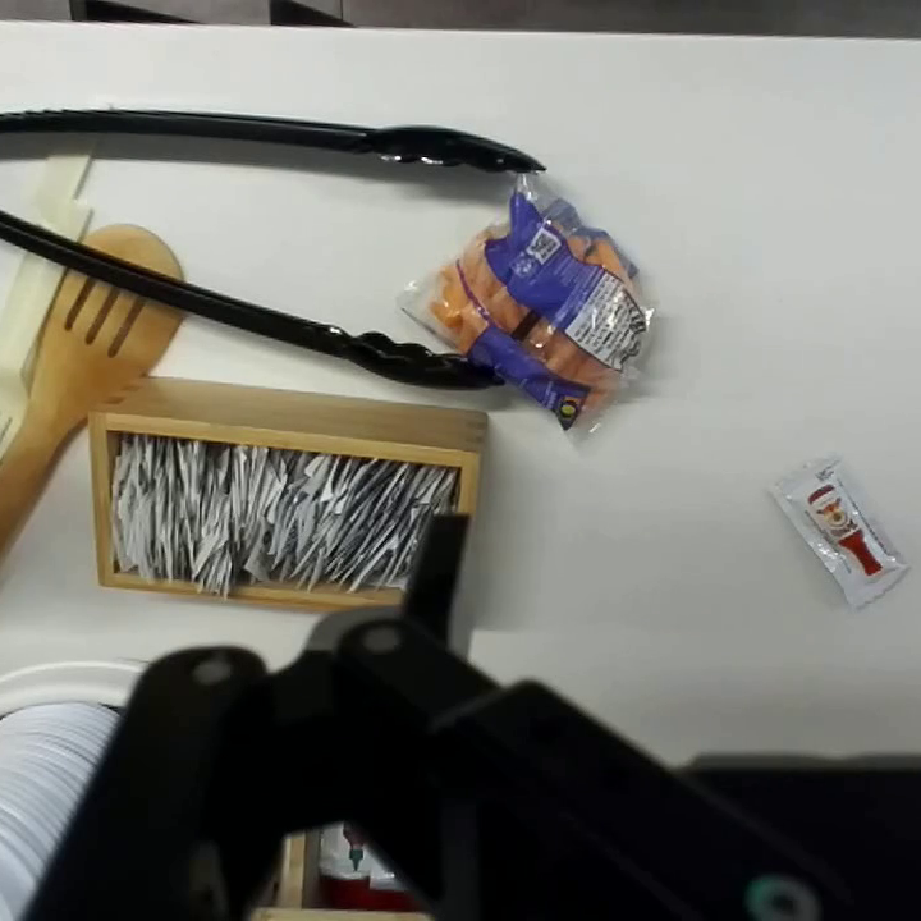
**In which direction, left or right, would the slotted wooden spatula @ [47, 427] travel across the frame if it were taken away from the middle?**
left

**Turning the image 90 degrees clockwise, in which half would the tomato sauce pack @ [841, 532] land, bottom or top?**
bottom

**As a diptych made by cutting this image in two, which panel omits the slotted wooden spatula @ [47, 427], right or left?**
right

